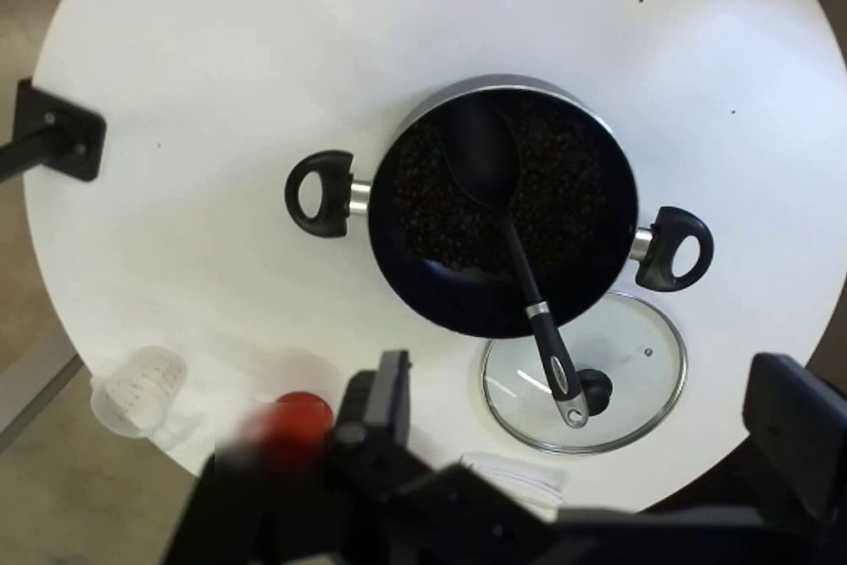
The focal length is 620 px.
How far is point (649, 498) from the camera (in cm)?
84.7
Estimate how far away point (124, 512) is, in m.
2.01
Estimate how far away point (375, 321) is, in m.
0.72
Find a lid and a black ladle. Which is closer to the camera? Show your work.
Lid: at (631, 383), depth ≈ 75.4 cm
Black ladle: at (522, 261), depth ≈ 59.2 cm
Depths: 59.2 < 75.4
Closer to the camera: black ladle
